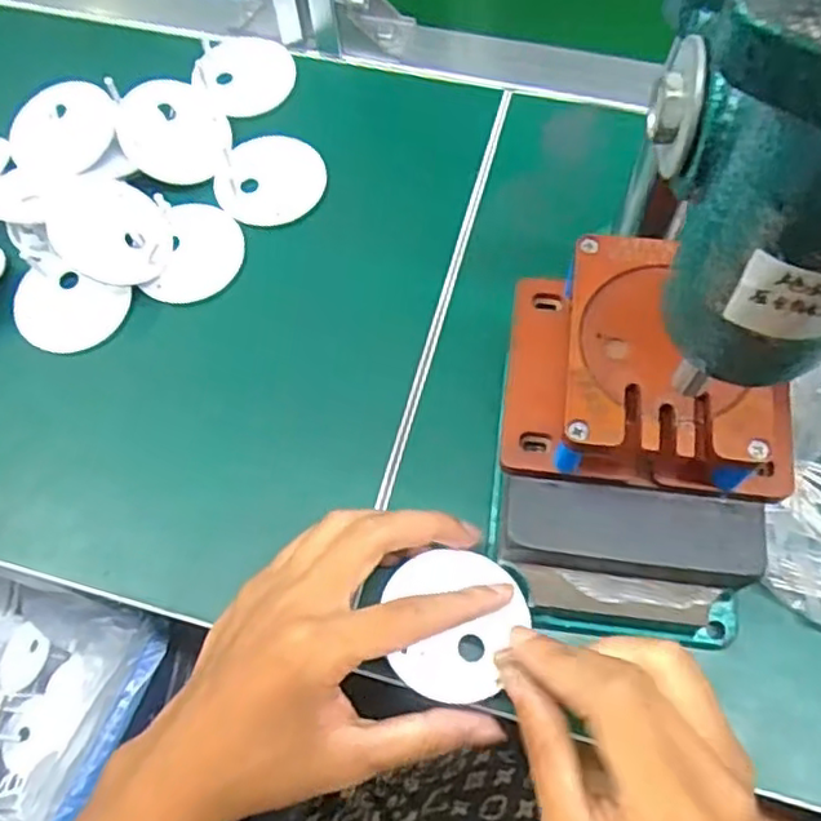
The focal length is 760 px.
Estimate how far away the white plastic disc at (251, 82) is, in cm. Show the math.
Edge pixels: (193, 77), (296, 77)
Physical size ≈ 6.4 cm
Apparent size = 296 - 193 = 103 px
Depth = focal length × physical size / apparent size = 760 × 6.4 / 103 = 47.2 cm
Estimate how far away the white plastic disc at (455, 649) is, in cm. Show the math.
Edge pixels: (455, 550), (455, 705)
Physical size ≈ 6.5 cm
Apparent size = 705 - 550 = 155 px
Depth = focal length × physical size / apparent size = 760 × 6.5 / 155 = 31.9 cm
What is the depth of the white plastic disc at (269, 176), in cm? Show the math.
Edge pixels: (213, 182), (327, 182)
Physical size ≈ 6.6 cm
Apparent size = 327 - 213 = 114 px
Depth = focal length × physical size / apparent size = 760 × 6.6 / 114 = 44.0 cm
